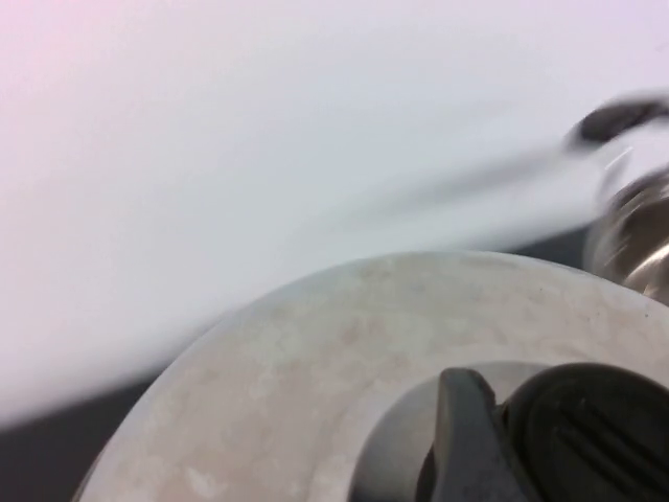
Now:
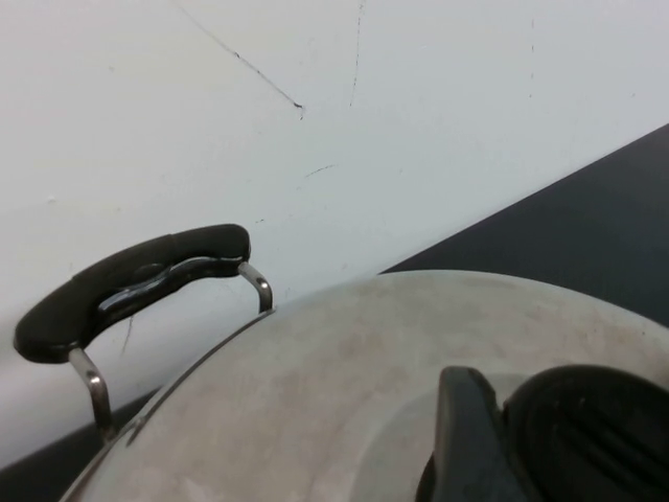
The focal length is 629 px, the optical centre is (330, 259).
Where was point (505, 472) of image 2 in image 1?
on the gripper
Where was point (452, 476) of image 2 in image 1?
on the gripper
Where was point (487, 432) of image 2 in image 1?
on the gripper
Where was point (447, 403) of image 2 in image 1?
on the gripper
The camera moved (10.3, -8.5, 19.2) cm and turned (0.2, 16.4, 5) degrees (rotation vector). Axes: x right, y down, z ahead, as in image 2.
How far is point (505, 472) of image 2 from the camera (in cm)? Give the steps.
Match in image 1: it moves with the camera, so can't triangulate
Depth by eye ≈ 7.8 cm
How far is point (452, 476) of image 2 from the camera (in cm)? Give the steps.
Match in image 1: it moves with the camera, so can't triangulate
Depth by eye ≈ 7.7 cm
